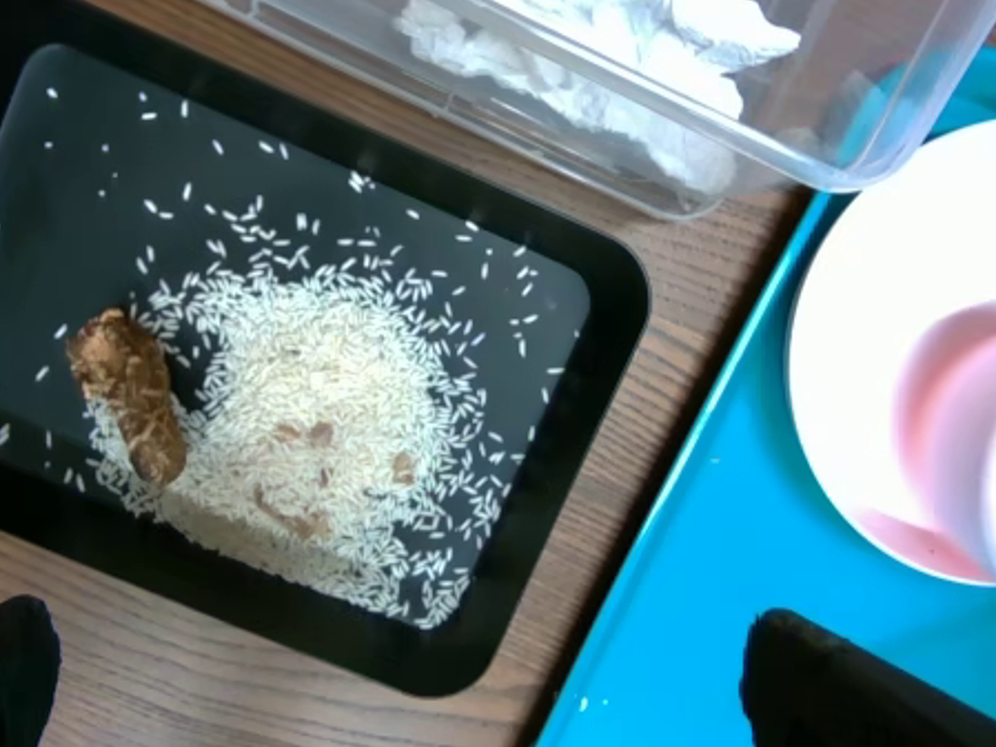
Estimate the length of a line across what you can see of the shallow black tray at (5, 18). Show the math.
Actual size ~ 19.7 cm
Edges: (125, 580), (316, 109)
Apparent size = sqrt((316 - 125)**2 + (580 - 109)**2) = 508 px
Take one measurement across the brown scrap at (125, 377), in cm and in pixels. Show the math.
Actual size ~ 6.5 cm
Edges: (91, 322), (183, 469)
Apparent size = sqrt((183 - 91)**2 + (469 - 322)**2) = 173 px
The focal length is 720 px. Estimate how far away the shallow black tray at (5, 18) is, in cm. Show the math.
Depth = focal length * actual size / apparent size = 720 * 19.7 / 508 = 27.9 cm
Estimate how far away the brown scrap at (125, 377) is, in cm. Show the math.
Depth = focal length * actual size / apparent size = 720 * 6.5 / 173 = 27.1 cm
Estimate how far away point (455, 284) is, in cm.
29.3
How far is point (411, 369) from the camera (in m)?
0.29
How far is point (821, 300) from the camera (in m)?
0.29
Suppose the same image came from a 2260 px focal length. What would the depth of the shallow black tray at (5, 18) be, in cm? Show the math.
Depth = focal length * actual size / apparent size = 2260 * 19.7 / 508 = 87.6 cm
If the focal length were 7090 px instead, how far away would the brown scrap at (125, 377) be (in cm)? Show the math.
Depth = focal length * actual size / apparent size = 7090 * 6.5 / 173 = 266.4 cm
